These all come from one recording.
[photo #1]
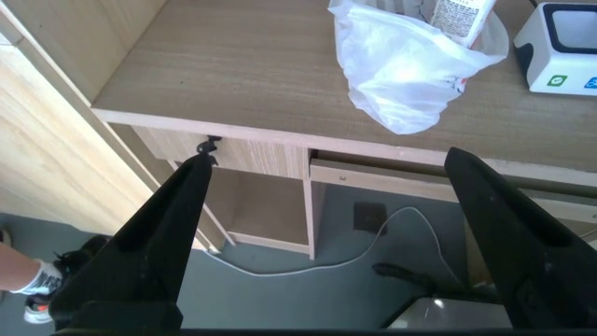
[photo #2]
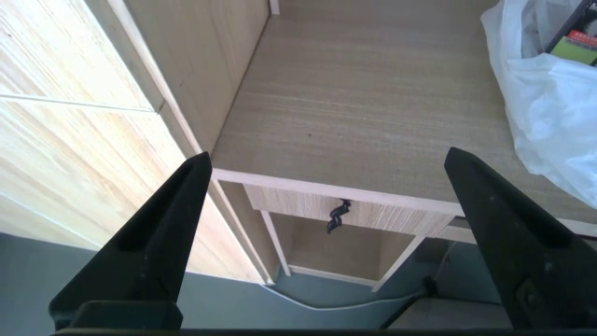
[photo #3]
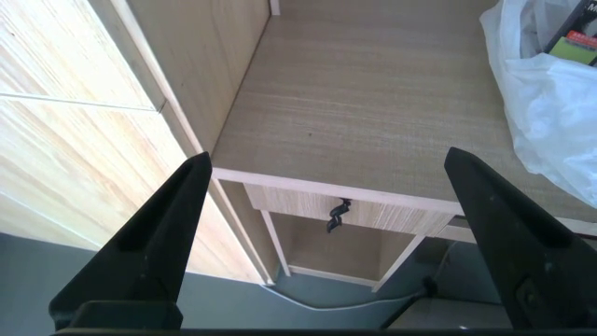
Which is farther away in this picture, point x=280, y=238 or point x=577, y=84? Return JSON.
{"answer": "point x=280, y=238"}
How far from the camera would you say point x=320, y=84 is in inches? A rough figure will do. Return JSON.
{"answer_in": 17}
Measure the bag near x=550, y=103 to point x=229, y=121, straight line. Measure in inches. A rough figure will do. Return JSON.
{"answer_in": 15}
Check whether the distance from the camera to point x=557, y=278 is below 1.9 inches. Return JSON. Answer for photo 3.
{"answer": false}
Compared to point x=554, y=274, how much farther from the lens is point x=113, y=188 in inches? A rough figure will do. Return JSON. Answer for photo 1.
{"answer_in": 23}
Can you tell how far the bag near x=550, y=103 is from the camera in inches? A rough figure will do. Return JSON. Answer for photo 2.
{"answer_in": 12}
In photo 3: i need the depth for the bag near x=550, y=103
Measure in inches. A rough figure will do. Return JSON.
{"answer_in": 12}
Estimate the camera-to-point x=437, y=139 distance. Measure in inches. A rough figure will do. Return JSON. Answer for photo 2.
{"answer_in": 15}
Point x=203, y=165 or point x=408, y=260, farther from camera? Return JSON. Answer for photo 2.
{"answer": "point x=408, y=260"}
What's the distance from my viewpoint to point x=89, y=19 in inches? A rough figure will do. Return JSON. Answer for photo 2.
{"answer_in": 8}
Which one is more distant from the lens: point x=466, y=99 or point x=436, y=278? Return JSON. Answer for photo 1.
{"answer": "point x=436, y=278"}
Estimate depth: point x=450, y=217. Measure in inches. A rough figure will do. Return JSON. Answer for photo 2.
{"answer_in": 16}
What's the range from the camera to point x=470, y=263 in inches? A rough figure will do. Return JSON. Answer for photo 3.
{"answer_in": 39}
